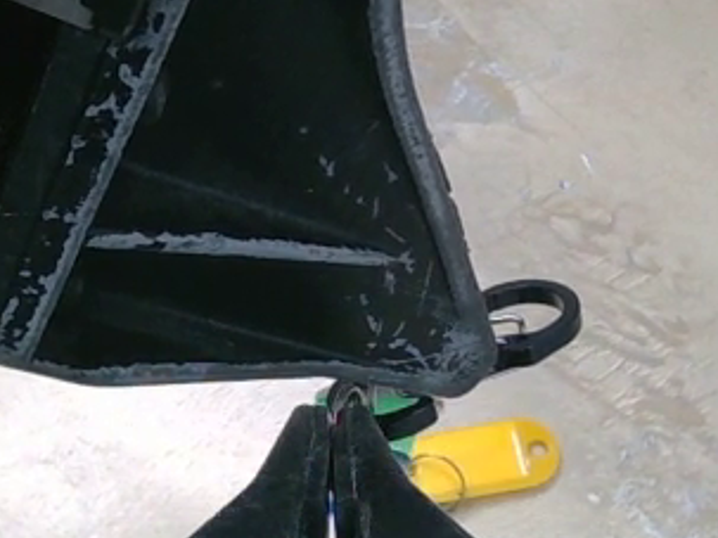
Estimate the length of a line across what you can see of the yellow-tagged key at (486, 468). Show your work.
Physical size ~ 2.1 cm
Endpoints: (478, 427), (491, 494)
Size in pixels = sqrt((491 - 478)**2 + (494 - 427)**2) = 68 px
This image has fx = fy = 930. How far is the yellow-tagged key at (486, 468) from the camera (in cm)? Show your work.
Depth = focal length * physical size / size in pixels = 930 * 2.1 / 68 = 28.7 cm
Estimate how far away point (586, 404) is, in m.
0.286
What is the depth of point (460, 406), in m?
0.290
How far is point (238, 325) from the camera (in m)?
0.136
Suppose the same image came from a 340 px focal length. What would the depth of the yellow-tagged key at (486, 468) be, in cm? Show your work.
Depth = focal length * physical size / size in pixels = 340 * 2.1 / 68 = 10.5 cm
